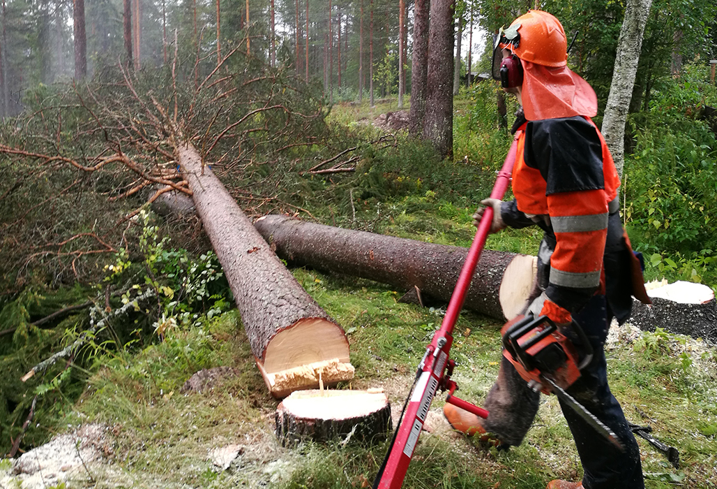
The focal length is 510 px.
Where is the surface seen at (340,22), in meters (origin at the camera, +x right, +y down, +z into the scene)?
(-1.19, -14.86, 33.81)

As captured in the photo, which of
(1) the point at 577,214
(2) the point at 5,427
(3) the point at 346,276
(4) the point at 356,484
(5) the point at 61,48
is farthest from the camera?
(5) the point at 61,48

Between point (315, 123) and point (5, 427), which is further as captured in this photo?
point (315, 123)

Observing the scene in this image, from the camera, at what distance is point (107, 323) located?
437 cm

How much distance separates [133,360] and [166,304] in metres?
0.78

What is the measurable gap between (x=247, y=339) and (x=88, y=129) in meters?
6.77

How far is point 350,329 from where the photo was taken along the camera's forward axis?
13.2ft

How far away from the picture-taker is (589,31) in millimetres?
8578

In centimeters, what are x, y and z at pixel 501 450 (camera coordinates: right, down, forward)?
(68, 98, 240)

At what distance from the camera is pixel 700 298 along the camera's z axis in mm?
3736

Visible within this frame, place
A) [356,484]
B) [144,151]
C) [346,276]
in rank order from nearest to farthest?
[356,484] → [346,276] → [144,151]

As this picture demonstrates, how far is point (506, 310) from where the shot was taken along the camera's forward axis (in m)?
3.04

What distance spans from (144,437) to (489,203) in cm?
209

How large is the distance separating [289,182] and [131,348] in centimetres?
331

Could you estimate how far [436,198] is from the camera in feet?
25.8

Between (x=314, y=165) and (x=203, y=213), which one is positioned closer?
(x=203, y=213)

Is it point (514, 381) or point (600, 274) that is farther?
point (514, 381)

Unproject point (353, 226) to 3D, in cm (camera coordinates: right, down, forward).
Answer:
(-6, -22, 612)

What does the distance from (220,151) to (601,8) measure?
22.1 feet

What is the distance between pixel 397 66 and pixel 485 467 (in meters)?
33.5

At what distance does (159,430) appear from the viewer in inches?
105

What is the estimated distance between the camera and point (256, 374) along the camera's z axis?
3.26m

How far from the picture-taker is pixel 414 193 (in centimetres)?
807
